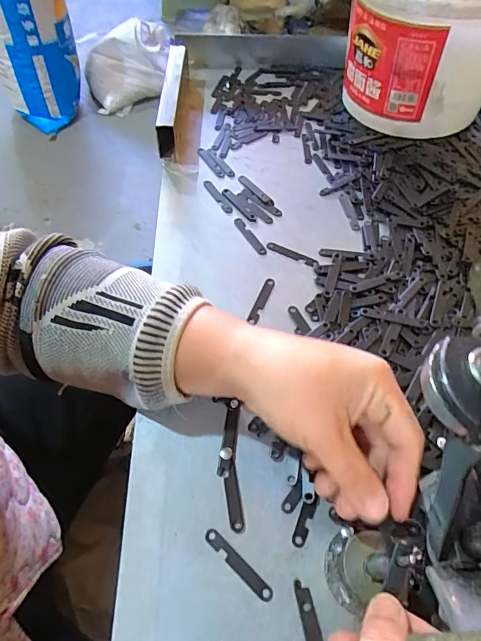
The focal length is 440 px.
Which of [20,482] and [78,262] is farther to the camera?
[20,482]

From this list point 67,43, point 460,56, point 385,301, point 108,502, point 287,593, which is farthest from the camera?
point 67,43

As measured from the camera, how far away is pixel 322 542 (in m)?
0.278

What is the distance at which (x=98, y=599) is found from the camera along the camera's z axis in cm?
51.0

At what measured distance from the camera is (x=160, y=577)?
0.872 ft

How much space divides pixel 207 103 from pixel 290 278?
28.8 centimetres

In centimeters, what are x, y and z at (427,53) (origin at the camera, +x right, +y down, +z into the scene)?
(17.9, -25.4, 42.0)

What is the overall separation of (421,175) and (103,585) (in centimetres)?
59.1

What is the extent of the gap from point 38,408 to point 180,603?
290 mm

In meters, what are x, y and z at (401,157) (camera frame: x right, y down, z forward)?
(0.177, -0.180, 0.485)

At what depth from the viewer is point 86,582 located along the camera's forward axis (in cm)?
51.0

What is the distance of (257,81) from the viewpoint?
1.885 feet

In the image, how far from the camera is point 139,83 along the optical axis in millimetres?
1837

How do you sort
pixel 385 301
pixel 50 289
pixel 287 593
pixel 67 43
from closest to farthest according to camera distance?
pixel 287 593
pixel 50 289
pixel 385 301
pixel 67 43

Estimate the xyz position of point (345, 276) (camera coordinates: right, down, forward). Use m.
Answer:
(0.094, -0.039, 0.392)

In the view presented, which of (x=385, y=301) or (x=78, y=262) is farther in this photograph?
(x=385, y=301)

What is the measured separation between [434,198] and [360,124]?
14.1 cm

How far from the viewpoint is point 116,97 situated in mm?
1834

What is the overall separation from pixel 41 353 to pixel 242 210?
0.236m

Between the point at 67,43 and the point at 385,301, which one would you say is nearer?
the point at 385,301

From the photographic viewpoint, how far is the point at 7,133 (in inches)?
70.87

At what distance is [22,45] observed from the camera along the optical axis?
154.7 cm

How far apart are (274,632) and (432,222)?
366mm
